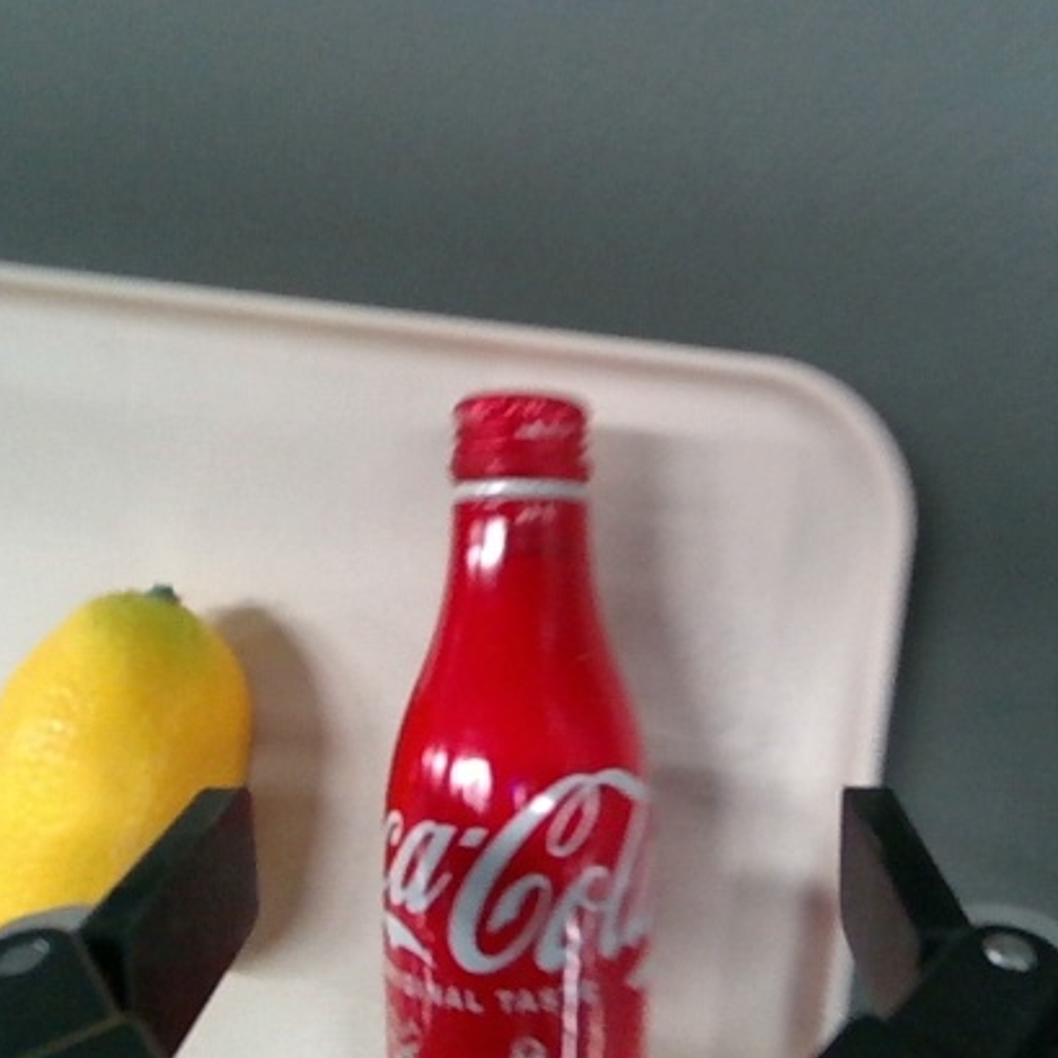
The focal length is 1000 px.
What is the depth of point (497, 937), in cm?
18.4
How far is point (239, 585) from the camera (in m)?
0.252
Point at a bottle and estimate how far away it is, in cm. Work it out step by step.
Position in the image: (516, 792)
Edge pixels: (399, 738), (637, 738)
Apparent size = 637 − 399 = 238 px
Real size ≈ 4.9 cm
Depth = focal length × real size / apparent size = 1000 × 4.9 / 238 = 20.6 cm
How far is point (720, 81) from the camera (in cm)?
25.0
